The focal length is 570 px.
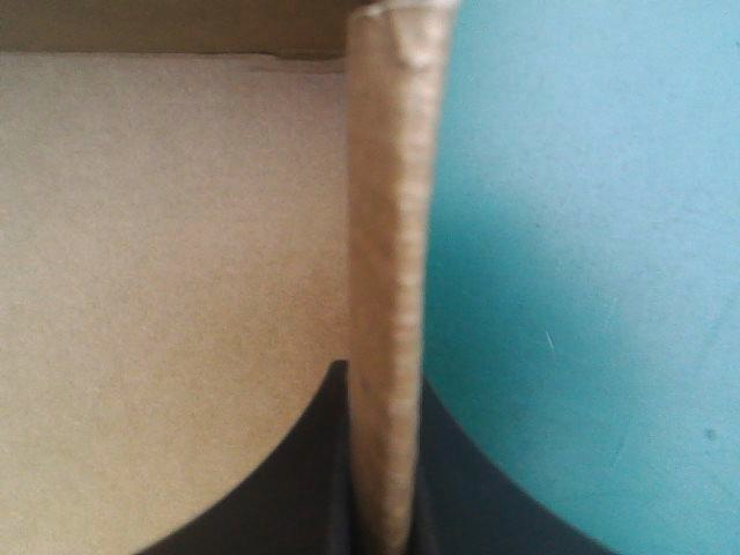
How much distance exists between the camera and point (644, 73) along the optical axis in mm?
267

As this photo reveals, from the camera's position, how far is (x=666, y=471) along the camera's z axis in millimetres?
257

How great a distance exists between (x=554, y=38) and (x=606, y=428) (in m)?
0.187

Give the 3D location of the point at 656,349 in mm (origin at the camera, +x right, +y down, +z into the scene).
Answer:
(130, 45, 261)

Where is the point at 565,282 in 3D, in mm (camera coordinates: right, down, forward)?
(94, 15, 275)

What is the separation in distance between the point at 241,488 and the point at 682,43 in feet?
0.909

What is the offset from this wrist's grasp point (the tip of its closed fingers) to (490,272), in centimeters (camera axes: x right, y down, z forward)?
(6.0, -2.1, 16.4)

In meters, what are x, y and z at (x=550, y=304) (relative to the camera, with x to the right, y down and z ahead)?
(0.088, 0.026, 0.277)

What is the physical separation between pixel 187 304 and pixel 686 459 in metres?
0.224

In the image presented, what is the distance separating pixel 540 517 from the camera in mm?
68

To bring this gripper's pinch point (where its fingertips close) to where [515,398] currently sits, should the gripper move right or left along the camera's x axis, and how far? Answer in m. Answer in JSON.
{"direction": "right", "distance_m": 0.070}

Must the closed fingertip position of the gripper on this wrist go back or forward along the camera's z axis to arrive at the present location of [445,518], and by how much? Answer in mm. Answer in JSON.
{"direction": "back", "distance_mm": 56}

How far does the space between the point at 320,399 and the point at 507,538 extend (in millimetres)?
43

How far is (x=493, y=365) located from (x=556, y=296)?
46 millimetres

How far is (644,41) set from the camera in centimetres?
26.7

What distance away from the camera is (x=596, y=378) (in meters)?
0.269

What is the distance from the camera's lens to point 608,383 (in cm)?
26.7

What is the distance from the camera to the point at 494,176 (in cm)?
28.8

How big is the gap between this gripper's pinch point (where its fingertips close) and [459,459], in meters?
0.042

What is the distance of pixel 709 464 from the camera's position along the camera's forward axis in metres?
0.252

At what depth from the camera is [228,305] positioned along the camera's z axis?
179 millimetres

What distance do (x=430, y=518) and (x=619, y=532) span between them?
0.797 feet
